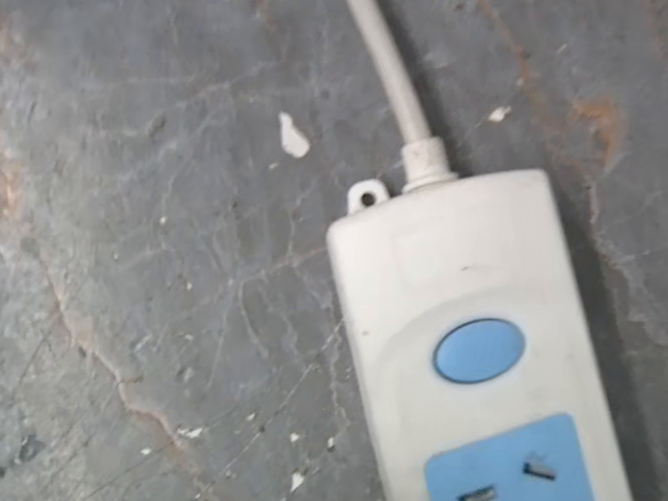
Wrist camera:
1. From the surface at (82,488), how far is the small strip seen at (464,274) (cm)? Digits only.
10.0
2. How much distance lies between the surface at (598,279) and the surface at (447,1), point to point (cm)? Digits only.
8.3
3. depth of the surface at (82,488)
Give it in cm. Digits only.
18.1
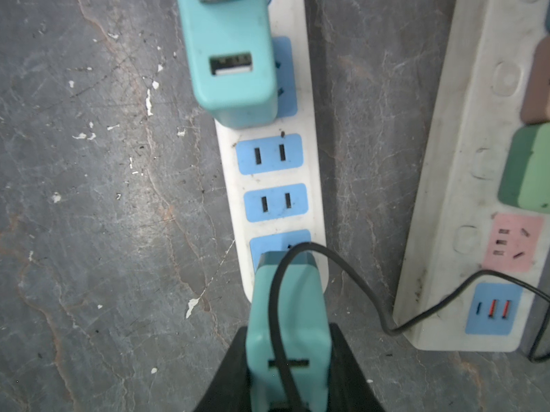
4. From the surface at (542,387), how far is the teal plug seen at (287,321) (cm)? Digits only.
29.2
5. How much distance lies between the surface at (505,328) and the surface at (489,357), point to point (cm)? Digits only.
6.7
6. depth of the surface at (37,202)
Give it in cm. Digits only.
14.6
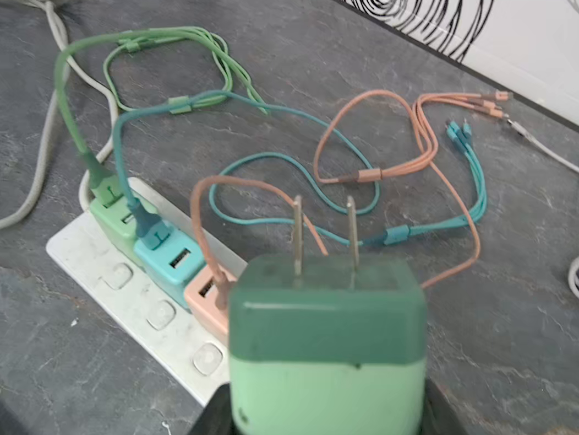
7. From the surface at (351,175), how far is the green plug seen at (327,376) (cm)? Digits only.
27.4
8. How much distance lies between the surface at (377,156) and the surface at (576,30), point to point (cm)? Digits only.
26.4
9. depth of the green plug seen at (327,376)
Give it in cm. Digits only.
7.5
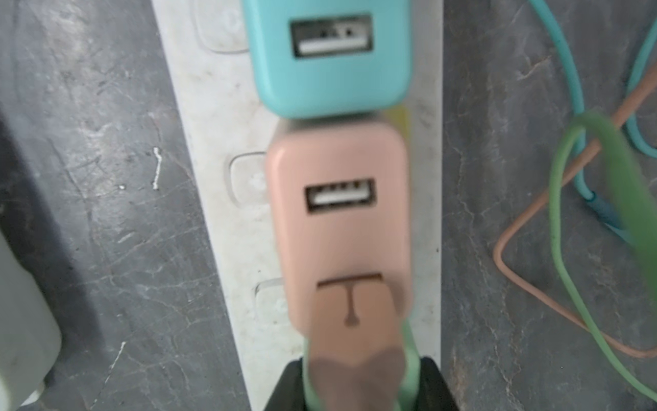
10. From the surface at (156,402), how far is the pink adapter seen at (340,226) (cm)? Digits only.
16.3
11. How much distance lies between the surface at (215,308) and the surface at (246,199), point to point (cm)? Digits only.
7.1
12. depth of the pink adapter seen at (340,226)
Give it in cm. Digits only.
6.2
